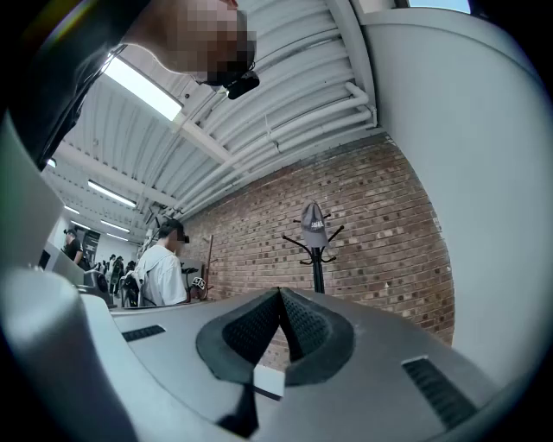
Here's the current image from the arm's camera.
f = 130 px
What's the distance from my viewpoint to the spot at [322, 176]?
1.256 meters
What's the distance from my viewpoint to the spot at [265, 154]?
1.373 meters
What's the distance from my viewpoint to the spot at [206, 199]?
2.019 meters
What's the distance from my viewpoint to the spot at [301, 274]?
1.041 meters
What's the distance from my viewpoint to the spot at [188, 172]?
1.925 meters
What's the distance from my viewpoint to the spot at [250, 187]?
1.792 meters
